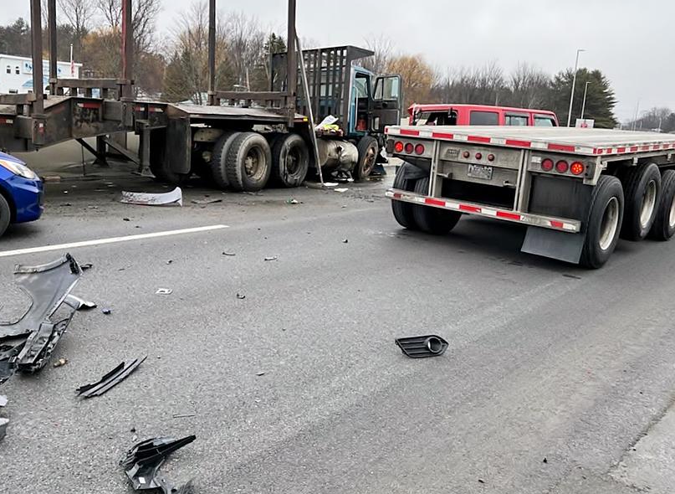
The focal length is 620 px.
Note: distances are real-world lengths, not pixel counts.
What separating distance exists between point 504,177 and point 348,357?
147 inches

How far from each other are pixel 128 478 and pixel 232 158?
9889 mm

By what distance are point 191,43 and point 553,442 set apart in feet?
119

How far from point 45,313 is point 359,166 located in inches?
483

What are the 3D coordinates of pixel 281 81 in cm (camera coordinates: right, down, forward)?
(-144, -424, 1565)

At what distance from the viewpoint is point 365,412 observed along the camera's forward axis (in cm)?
354

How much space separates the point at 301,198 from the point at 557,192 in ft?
20.2

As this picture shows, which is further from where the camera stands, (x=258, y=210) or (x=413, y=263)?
(x=258, y=210)

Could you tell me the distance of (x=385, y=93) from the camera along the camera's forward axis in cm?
1621

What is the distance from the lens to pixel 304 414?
3.46m

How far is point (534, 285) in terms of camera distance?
6.44m

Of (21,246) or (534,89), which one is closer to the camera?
(21,246)

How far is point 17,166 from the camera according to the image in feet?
23.2

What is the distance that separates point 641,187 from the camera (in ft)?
26.1

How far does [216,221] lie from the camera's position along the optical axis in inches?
357

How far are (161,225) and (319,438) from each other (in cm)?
592

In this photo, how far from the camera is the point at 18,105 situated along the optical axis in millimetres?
10770

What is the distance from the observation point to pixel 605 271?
7192mm

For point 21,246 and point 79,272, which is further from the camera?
point 21,246

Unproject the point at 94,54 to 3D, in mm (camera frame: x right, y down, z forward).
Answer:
(-15017, -11842, 37031)

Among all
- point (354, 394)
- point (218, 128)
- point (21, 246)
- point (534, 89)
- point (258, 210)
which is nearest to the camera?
point (354, 394)

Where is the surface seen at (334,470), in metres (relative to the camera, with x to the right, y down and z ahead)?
(-0.01, 1.05, 2.96)

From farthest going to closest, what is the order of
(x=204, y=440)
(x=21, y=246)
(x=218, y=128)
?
1. (x=218, y=128)
2. (x=21, y=246)
3. (x=204, y=440)
